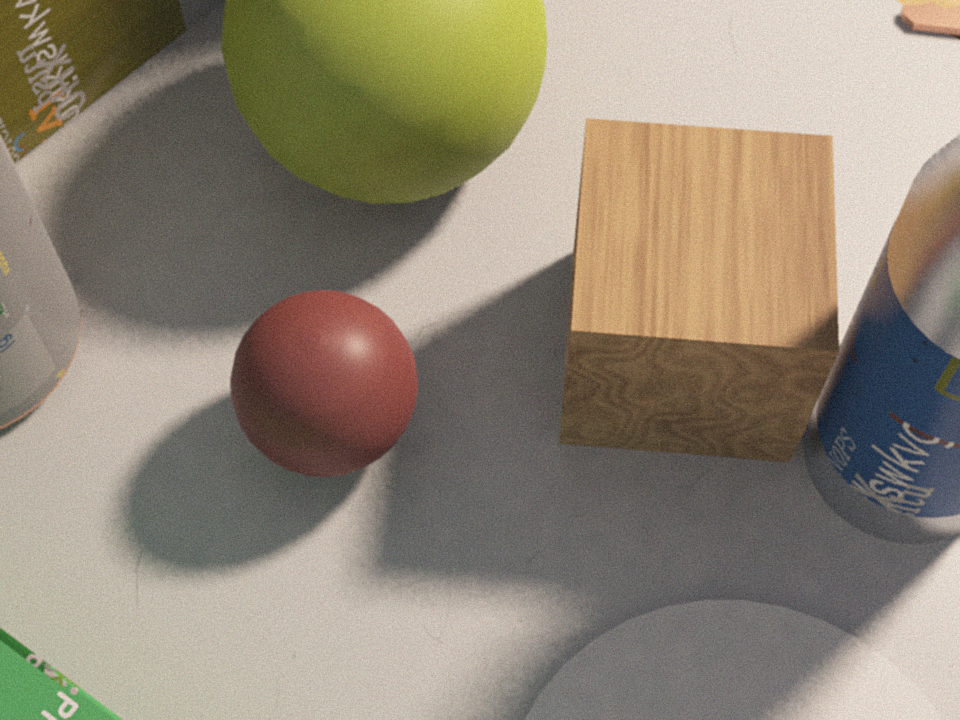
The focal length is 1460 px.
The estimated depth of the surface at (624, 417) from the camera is 31.3 centimeters.
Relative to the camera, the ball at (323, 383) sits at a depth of 29.3 centimeters.
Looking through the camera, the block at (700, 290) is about 28.7 centimeters away.
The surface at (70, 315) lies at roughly 32.9 centimeters from the camera.
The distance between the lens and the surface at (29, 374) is 31.8 centimeters.
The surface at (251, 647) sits 30.5 centimeters from the camera.
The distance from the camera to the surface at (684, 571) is 31.3 centimeters.
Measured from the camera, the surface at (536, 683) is 30.2 centimeters away.
